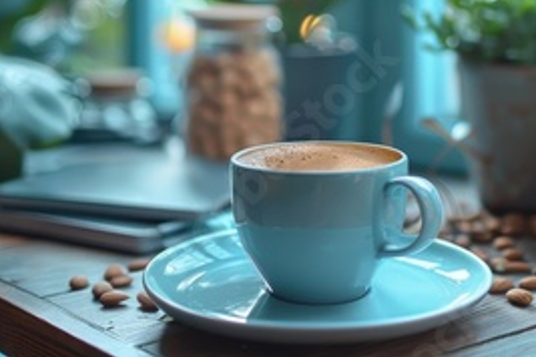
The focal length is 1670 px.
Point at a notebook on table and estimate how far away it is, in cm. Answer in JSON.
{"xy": [123, 187], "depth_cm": 105.9}
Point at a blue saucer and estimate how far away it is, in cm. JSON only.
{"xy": [259, 315], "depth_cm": 79.3}
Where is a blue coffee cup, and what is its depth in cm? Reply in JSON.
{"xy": [328, 215], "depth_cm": 79.0}
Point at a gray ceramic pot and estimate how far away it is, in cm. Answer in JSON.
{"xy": [512, 131], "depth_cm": 102.5}
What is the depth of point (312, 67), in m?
1.180
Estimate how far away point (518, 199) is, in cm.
102.9
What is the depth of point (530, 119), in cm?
101.7
